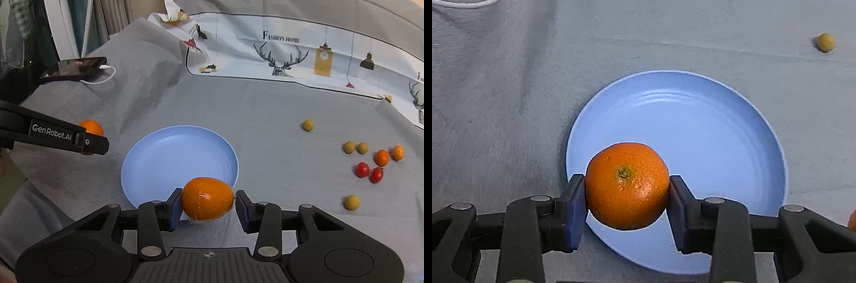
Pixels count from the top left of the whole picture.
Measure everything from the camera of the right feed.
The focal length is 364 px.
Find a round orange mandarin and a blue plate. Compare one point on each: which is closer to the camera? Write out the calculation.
Round orange mandarin: at (627, 185), depth: about 12.7 cm
Blue plate: at (688, 126), depth: about 35.4 cm
Compare the depths: 12.7 < 35.4
Answer: round orange mandarin
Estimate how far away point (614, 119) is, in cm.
34.4
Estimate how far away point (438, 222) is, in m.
0.083
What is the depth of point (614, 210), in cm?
12.5
